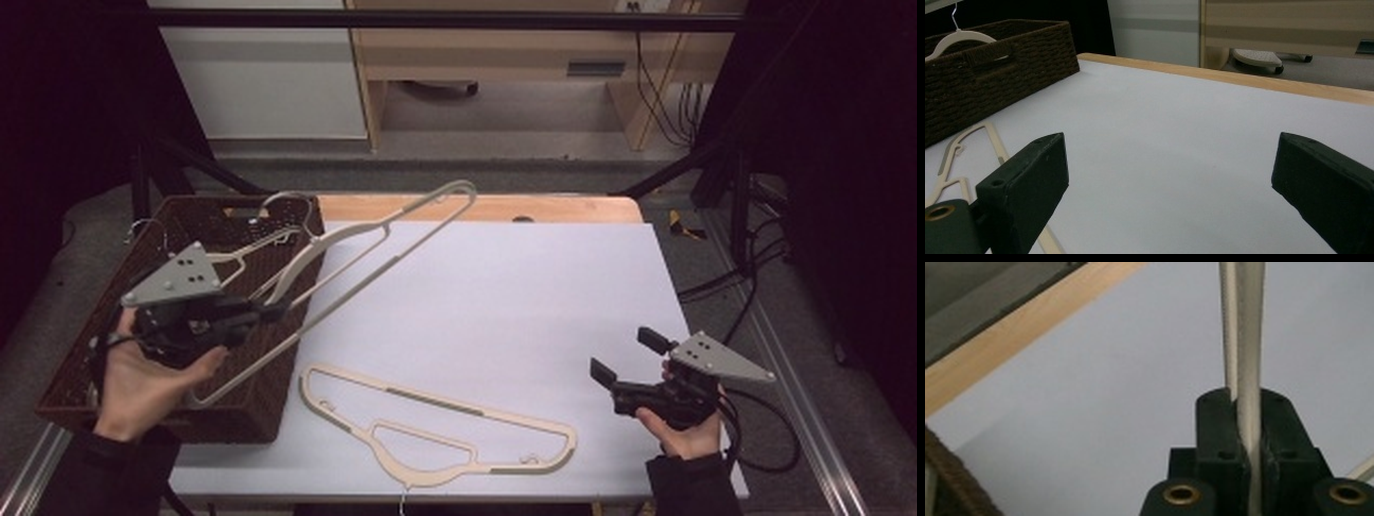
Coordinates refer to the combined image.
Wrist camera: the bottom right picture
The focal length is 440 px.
In this photo, of the bar @ (1252, 309) and the spot at (1004, 406), the more distant one is the spot at (1004, 406).
Between the spot at (1217, 285) and the spot at (1041, 416), the greater distance from the camera belongs to the spot at (1217, 285).
Of the spot at (1280, 456) and the spot at (1195, 379), the camera is farther from the spot at (1195, 379).
The camera depth at the spot at (1042, 502) is 15 inches.
Judging by eye, the spot at (1270, 315) is 19 inches from the camera.
